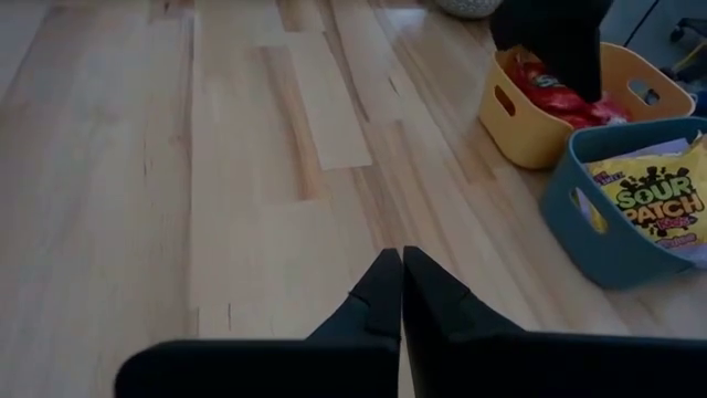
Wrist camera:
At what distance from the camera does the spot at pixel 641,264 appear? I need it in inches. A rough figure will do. 8 in
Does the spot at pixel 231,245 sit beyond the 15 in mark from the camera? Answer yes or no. No
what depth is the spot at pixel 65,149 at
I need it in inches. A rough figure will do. 10 in
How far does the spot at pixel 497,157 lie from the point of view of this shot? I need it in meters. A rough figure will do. 0.31 m
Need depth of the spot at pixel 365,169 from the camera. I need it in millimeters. 279 mm
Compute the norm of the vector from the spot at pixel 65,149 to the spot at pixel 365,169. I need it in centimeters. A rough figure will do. 22 cm
